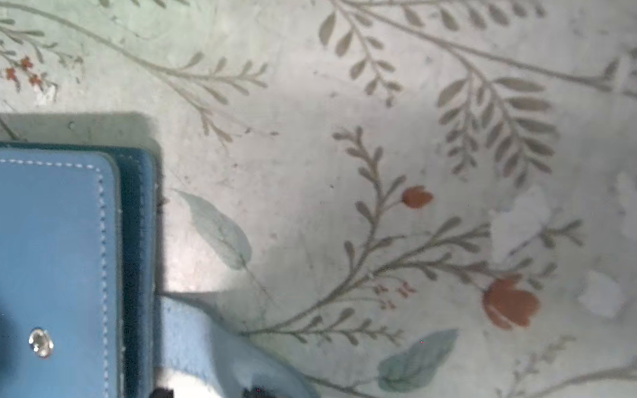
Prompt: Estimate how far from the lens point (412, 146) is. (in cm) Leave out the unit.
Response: 10.7

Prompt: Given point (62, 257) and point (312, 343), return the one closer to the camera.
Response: point (62, 257)

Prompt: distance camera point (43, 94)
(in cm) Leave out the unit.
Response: 10.1

